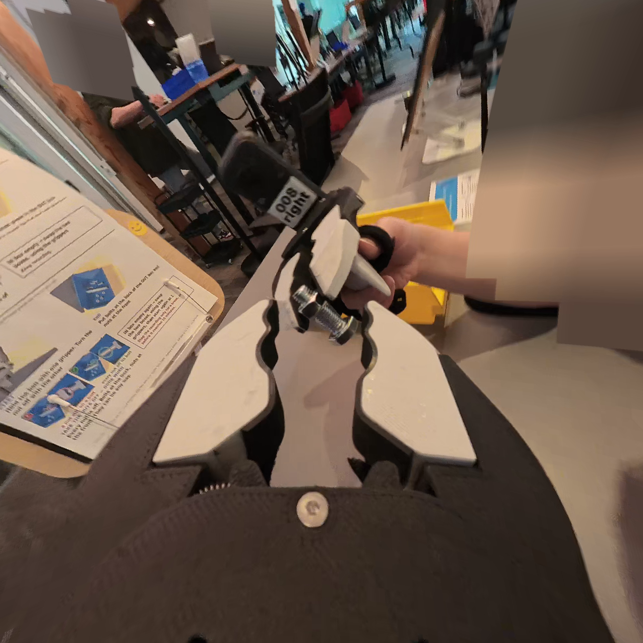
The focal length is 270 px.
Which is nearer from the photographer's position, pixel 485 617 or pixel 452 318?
pixel 485 617

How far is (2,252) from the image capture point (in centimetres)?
33.3

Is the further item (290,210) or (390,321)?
(290,210)

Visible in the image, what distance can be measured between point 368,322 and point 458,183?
0.733m

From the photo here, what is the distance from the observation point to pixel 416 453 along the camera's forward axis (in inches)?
2.48

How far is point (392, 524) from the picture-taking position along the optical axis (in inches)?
1.89

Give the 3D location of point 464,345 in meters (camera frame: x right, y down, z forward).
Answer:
(0.212, 0.036, 0.400)

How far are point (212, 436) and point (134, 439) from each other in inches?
0.74

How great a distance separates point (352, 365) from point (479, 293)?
22.0 cm

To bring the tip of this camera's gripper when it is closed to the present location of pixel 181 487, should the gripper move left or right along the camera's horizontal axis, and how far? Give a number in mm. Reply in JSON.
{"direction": "left", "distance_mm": 29}

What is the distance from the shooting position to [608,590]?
217 millimetres

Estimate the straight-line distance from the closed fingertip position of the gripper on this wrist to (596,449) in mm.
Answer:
335

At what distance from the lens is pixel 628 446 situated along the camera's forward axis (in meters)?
0.264

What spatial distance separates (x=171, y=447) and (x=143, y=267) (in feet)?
1.491

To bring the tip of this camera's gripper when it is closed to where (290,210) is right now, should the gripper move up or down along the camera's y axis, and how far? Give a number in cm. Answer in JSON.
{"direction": "up", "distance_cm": 9.3}

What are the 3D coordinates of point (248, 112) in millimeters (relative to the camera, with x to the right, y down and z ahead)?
(-821, -2349, 3025)

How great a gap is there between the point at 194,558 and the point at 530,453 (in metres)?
0.072

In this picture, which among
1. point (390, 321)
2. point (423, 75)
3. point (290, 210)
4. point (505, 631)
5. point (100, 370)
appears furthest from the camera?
point (423, 75)

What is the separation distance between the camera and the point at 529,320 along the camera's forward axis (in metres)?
0.384

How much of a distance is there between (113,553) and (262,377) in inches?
1.85

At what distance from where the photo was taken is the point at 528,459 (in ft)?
0.202

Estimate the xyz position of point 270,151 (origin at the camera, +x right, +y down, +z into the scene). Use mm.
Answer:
(-40, -133, 212)

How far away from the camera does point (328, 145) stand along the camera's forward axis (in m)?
1.373

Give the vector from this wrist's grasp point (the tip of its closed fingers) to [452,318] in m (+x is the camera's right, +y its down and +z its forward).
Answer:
(0.213, 0.004, 0.294)

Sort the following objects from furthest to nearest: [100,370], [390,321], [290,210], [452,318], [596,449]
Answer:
[452,318] > [100,370] > [596,449] > [290,210] > [390,321]

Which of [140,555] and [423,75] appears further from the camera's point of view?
[423,75]

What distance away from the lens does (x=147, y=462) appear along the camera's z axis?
0.061m
